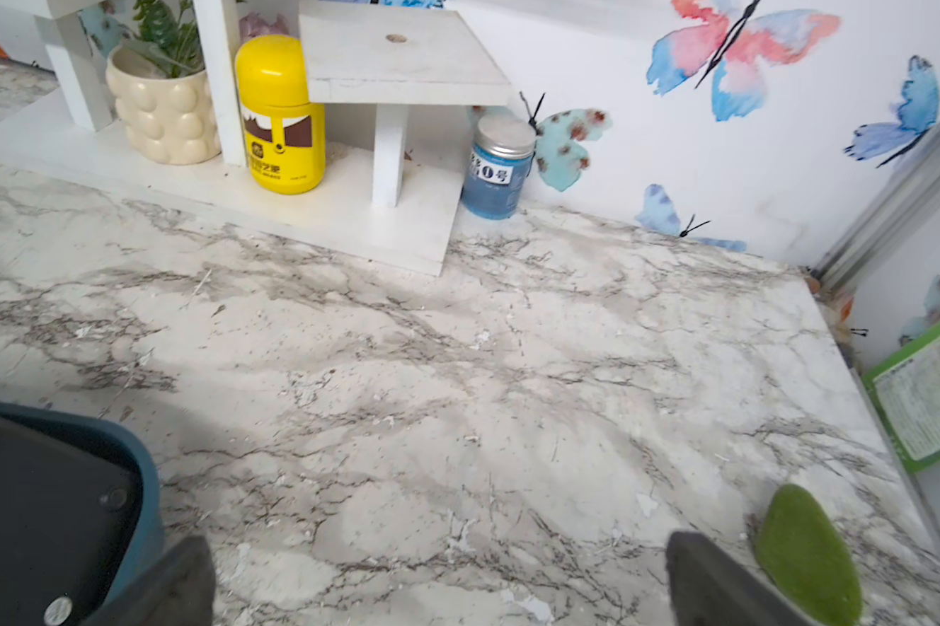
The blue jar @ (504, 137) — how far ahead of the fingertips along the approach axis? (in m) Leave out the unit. 0.419
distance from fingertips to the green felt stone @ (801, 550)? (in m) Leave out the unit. 0.326
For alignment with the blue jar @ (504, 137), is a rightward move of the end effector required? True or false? true
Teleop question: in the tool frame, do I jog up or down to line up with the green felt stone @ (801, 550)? down
